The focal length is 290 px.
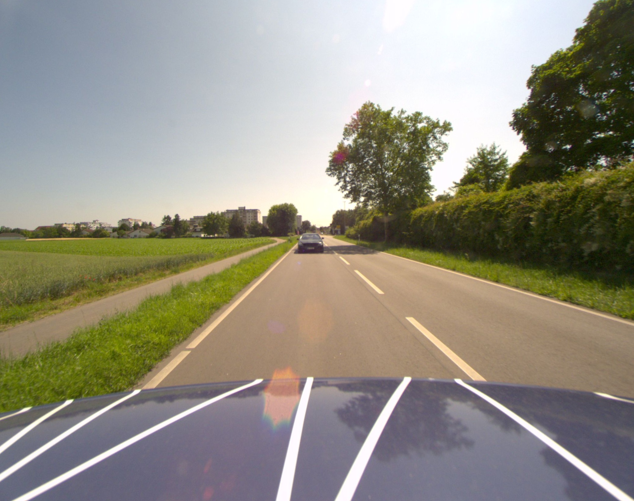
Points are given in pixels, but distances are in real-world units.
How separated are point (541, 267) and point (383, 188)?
62.1 feet

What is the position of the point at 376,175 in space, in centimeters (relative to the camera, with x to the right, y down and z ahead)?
(646, -831, 3136)

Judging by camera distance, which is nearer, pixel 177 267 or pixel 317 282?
pixel 317 282

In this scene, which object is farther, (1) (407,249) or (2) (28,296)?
(1) (407,249)

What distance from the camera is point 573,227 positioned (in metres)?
8.40

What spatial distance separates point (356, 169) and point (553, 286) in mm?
25203

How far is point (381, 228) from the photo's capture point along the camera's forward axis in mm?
35345

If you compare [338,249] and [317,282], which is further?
[338,249]

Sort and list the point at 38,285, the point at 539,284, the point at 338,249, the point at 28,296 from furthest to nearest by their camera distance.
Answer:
the point at 338,249, the point at 38,285, the point at 28,296, the point at 539,284

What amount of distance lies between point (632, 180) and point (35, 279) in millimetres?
20635

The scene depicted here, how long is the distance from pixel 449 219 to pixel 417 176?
35.8 feet

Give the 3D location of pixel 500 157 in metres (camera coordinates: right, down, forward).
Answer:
(14.98, -7.67, 23.50)

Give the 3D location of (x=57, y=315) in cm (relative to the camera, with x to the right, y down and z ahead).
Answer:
(-772, 191, 852)

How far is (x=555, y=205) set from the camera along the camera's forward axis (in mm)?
9002

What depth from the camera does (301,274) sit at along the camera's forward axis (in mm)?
11043

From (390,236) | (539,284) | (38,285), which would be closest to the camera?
(539,284)

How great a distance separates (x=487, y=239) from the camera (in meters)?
12.5

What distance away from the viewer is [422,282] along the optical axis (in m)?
9.12

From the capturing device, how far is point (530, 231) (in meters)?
10.1

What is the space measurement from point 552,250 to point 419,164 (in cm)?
1785

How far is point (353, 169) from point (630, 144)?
2545 cm

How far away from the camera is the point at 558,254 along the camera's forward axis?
905 cm

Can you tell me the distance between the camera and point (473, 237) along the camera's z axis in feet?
43.8
